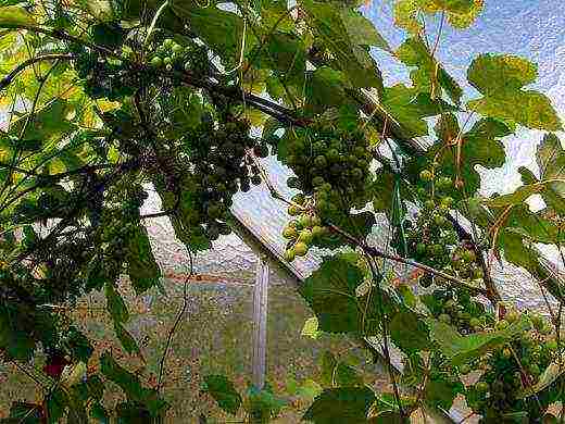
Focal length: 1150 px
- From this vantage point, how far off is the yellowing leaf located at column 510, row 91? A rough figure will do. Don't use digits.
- six feet
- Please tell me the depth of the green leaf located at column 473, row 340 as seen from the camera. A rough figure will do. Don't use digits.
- five feet
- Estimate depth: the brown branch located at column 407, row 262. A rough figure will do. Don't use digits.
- five feet
